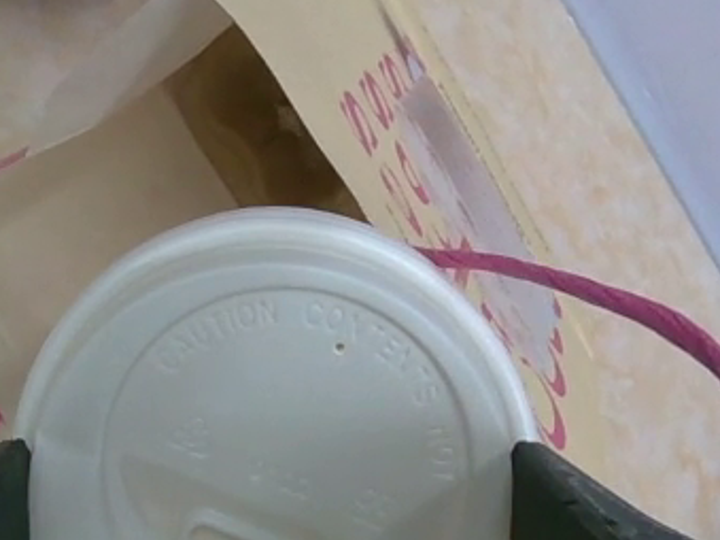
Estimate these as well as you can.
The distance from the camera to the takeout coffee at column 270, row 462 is 14 centimeters.
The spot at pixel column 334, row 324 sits 14 centimeters from the camera.
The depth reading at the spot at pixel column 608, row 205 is 68 centimeters.
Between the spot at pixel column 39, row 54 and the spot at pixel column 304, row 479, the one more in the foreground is the spot at pixel column 304, row 479.
